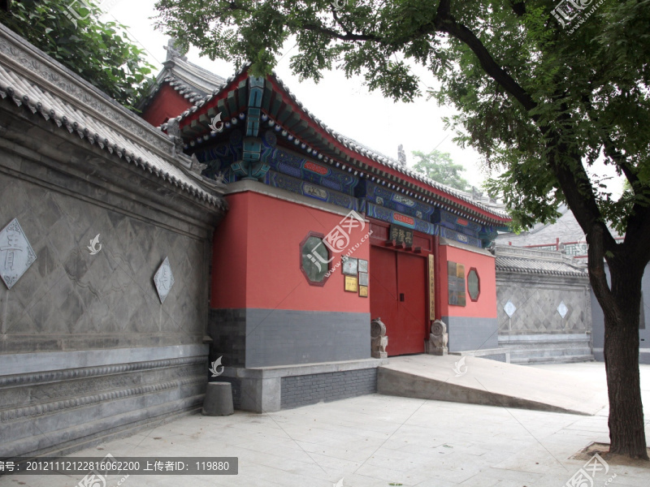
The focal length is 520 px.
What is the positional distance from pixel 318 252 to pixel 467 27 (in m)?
3.98

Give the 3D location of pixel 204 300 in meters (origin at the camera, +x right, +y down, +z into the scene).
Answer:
(-1.67, 0.80, 7.25)

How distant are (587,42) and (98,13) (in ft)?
35.8

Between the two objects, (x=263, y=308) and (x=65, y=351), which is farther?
(x=263, y=308)

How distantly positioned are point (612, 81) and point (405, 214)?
19.8 ft

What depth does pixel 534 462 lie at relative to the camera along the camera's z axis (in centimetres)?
460

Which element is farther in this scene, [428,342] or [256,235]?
[428,342]

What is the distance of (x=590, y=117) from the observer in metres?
5.09

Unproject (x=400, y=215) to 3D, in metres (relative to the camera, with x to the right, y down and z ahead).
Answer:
(1.54, -0.57, 10.59)

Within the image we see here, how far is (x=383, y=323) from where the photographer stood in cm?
996

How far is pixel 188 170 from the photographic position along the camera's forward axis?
726cm

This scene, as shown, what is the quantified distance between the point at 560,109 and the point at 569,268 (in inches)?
553

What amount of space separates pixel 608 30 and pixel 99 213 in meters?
4.88

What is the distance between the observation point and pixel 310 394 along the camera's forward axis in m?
7.60

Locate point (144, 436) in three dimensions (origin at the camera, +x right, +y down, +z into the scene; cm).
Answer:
(-186, 198, 538)

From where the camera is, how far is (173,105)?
9.61 metres

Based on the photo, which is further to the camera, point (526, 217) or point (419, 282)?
point (419, 282)

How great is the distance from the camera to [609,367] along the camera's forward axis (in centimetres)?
487

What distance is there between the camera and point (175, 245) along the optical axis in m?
6.67

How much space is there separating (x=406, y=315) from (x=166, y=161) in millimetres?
6054

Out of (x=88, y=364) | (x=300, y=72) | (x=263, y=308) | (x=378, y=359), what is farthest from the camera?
(x=378, y=359)

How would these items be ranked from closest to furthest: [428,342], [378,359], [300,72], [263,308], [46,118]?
[46,118] < [300,72] < [263,308] < [378,359] < [428,342]

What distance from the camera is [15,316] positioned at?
14.1ft
